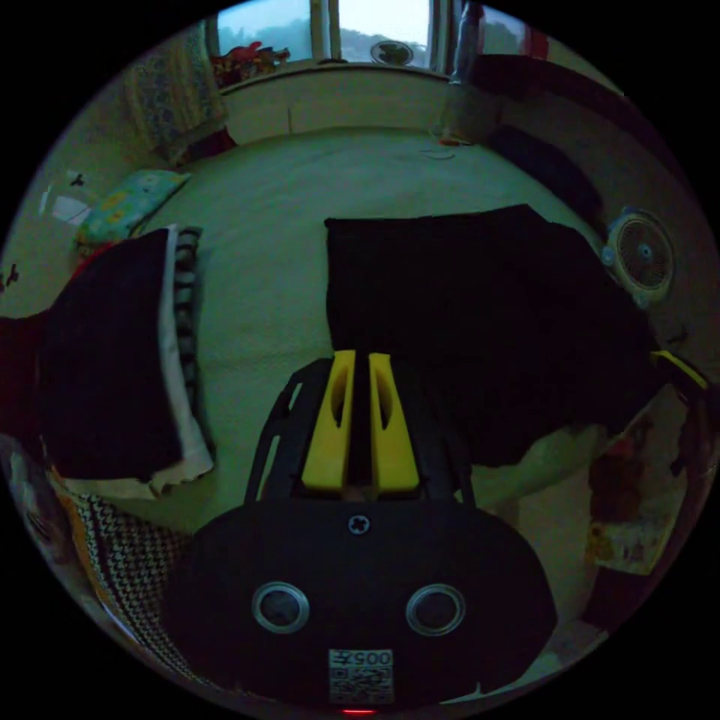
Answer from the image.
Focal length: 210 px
measured depth of the spot at pixel 337,223 (centimetres): 37.2
the spot at pixel 208,495/the spot at pixel 296,267 closer to camera: spot at pixel 208,495
straight-line distance the spot at pixel 204,496 to the spot at pixel 388,203 (centimetres): 70.9
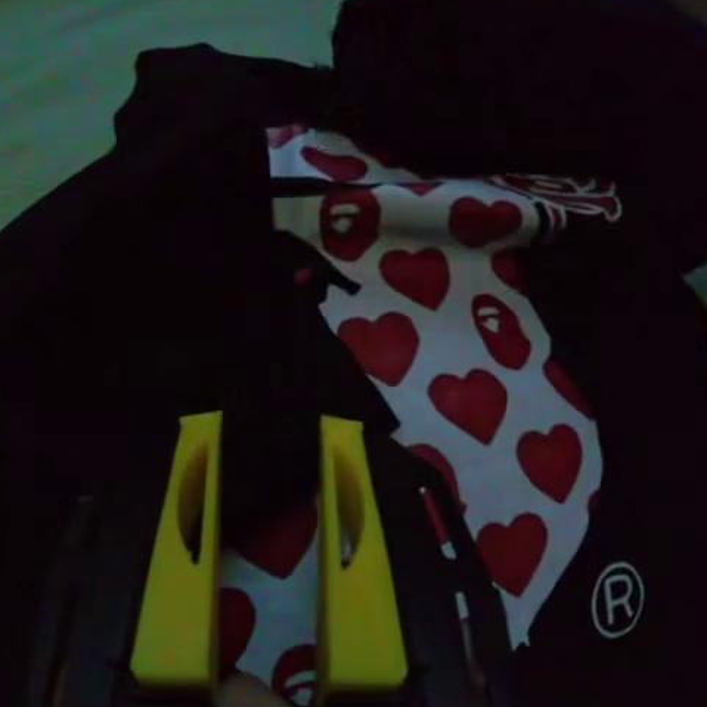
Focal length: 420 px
measured depth of the spot at pixel 108,399 (centimetres): 19.4
the spot at pixel 484,447/the spot at pixel 112,95 closer to camera: spot at pixel 484,447
straight-line distance the spot at pixel 112,95 to the spot at pixel 126,412 (centimetres): 33.7
